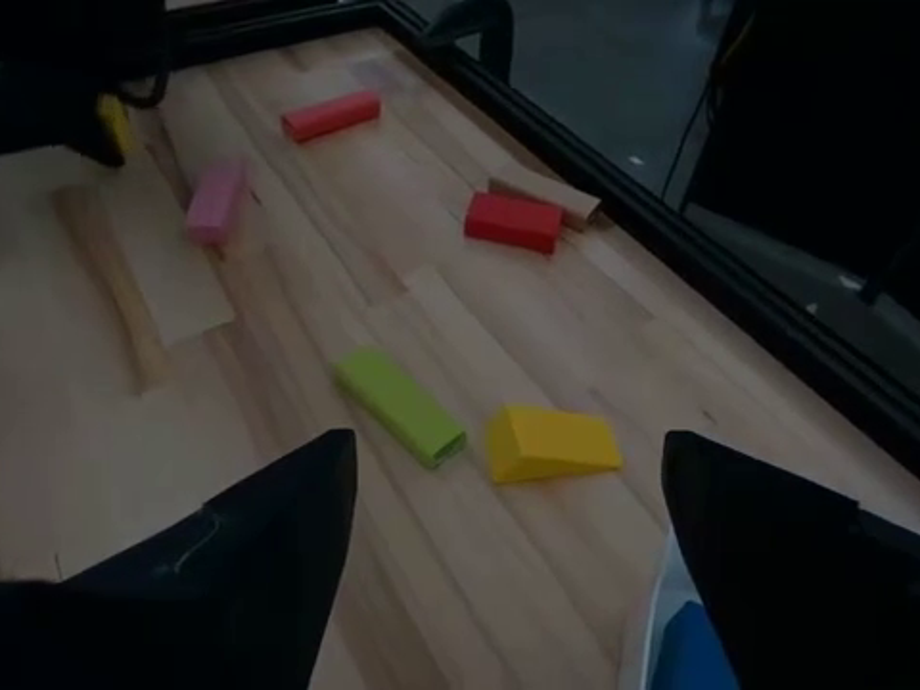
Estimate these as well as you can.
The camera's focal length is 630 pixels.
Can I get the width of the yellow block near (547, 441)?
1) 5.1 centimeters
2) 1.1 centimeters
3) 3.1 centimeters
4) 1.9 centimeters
3) 3.1 centimeters
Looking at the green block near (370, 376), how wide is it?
2.6 centimeters
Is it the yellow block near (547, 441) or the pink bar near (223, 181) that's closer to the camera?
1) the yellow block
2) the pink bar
1) the yellow block
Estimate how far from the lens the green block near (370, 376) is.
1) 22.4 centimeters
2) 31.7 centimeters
2) 31.7 centimeters
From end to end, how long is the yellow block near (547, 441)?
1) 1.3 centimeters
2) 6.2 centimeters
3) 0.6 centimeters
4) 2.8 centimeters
2) 6.2 centimeters
